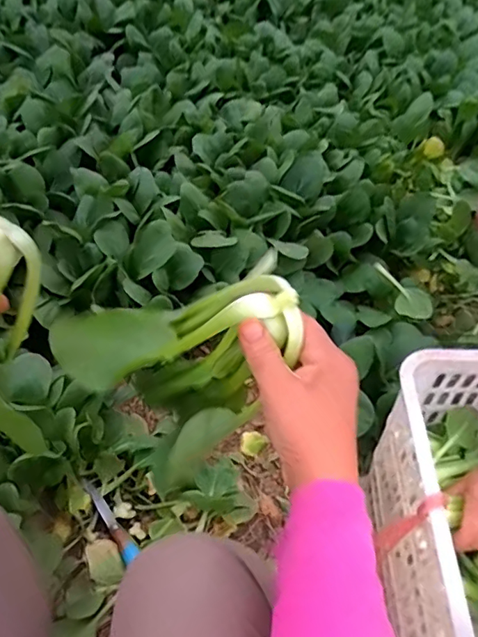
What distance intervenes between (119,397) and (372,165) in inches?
29.30

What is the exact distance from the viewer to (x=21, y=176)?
0.943m

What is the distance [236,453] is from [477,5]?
1.674 meters

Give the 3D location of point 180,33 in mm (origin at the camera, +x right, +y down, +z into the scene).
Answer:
(-171, -802, 1563)

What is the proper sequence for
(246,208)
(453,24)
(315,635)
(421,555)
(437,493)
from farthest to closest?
(453,24)
(246,208)
(421,555)
(437,493)
(315,635)

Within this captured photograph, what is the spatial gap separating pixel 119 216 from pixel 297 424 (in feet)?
2.426

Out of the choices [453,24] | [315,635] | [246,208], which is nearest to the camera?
[315,635]

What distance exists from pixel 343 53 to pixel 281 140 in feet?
1.669

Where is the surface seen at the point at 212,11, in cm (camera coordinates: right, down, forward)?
(-8.5, -91.3, 166.5)

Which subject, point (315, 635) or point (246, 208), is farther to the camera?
point (246, 208)

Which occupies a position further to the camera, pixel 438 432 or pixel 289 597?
pixel 438 432

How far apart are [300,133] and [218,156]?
17.8 cm

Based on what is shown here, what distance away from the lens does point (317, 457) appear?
1.000 ft

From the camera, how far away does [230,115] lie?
1285 millimetres

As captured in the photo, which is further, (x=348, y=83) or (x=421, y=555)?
(x=348, y=83)

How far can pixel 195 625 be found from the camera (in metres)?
0.315

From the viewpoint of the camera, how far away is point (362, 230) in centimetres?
108.1

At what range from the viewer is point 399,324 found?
1006mm

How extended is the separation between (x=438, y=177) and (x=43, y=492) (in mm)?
1168

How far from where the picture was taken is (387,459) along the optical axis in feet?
2.430

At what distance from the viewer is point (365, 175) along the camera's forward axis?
117.8 cm

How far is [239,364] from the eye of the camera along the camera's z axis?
0.370m

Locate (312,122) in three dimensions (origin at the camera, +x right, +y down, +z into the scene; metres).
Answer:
(0.169, -0.456, 1.303)
